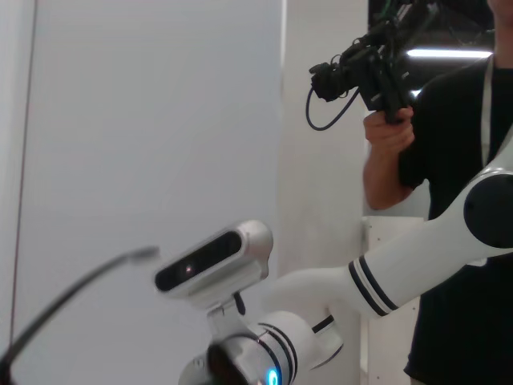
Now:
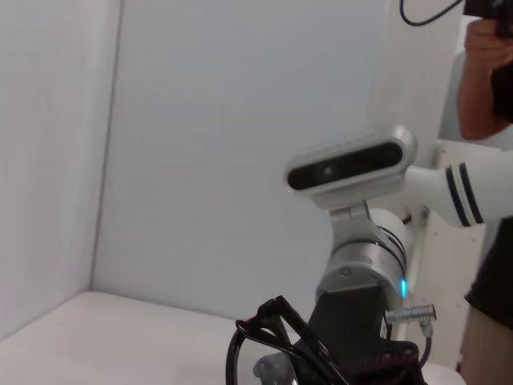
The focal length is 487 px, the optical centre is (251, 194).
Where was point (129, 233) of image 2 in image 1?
[55, 360]
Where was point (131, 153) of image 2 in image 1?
[52, 273]
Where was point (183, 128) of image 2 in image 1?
[106, 240]
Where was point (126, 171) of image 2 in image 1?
[47, 293]
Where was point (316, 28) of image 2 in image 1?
[225, 131]
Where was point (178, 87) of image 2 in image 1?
[96, 200]
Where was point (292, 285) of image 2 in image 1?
out of view
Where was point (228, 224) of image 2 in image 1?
[161, 334]
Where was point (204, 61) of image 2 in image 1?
[121, 172]
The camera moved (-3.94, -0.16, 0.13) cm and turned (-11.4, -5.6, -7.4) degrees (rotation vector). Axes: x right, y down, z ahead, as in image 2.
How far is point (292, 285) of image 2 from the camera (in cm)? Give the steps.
Match in image 1: out of view, so can't triangulate
Depth by eye ≈ 75.1 cm
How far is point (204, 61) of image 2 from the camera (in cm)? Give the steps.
Match in image 1: (121, 172)
Lens distortion: small
Without the rotation = (121, 172) rotated by (11.4, 5.6, 7.4) degrees = (178, 60)
Shift in x = 178 - 204 = -26 px
Pixels from centre = 178 - 251 = -73 px
Depth = (focal length * move right - pixels from centre * move ahead) / shift = (487 * (-3.94) - (-73) * 0.13) / (-26) = (-1918.78 - (-9.49)) / (-26) = -1909.29 / (-26) = 73.4 cm
